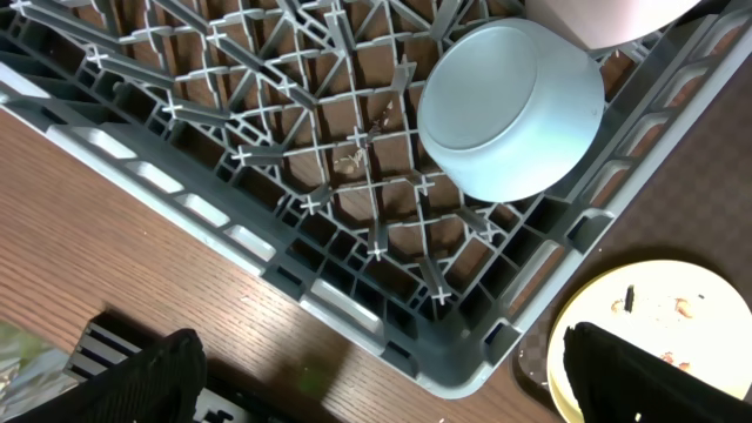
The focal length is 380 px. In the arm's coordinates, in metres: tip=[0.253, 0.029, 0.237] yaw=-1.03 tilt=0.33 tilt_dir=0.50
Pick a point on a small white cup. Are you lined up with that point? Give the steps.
Small white cup: at (510, 107)
Where the gripper would land: (373, 215)
Gap right in the picture ≈ 0.077 m
Gap up in the picture ≈ 0.078 m
Picture right, in the arm's axes = (cos(yaw), sin(yaw)) = (cos(-1.03), sin(-1.03)) = (0.515, -0.857)
Picture up, in the arm's axes = (-sin(yaw), cos(yaw)) = (0.857, 0.515)
Move = gap right × picture right + gap up × picture up = 0.077 × (0.515, -0.857) + 0.078 × (0.857, 0.515) = (0.107, -0.026) m
Target = tip + move = (0.253, 0.029) + (0.107, -0.026) = (0.360, 0.003) m
Distance to move = √(0.107² + (-0.026)²) = 0.110 m
Lined up (within 0.02 m)? 0.110 ≥ 0.02, so no
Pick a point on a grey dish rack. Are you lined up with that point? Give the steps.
Grey dish rack: at (102, 100)
Where the gripper would land: (373, 215)
Gap right in the picture ≈ -0.225 m
Gap up in the picture ≈ 0.095 m
Picture right, in the arm's axes = (cos(yaw), sin(yaw)) = (cos(-1.03), sin(-1.03)) = (0.515, -0.857)
Picture up, in the arm's axes = (-sin(yaw), cos(yaw)) = (0.857, 0.515)
Move = gap right × picture right + gap up × picture up = -0.225 × (0.515, -0.857) + 0.095 × (0.857, 0.515) = (-0.034, 0.242) m
Target = tip + move = (0.253, 0.029) + (-0.034, 0.242) = (0.219, 0.271) m
Distance to move = √((-0.034)² + 0.242²) = 0.244 m
Lined up (within 0.02 m)? 0.244 ≥ 0.02, so no
